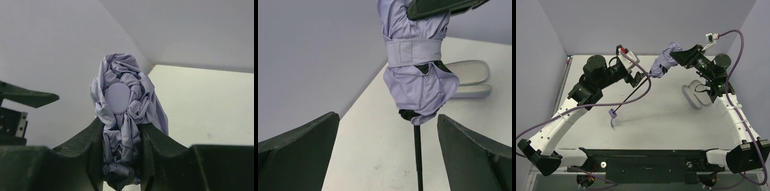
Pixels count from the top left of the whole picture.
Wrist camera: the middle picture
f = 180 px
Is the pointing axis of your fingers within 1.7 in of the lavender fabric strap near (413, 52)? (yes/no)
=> Yes.
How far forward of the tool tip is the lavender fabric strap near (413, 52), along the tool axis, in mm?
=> Around 91 mm.
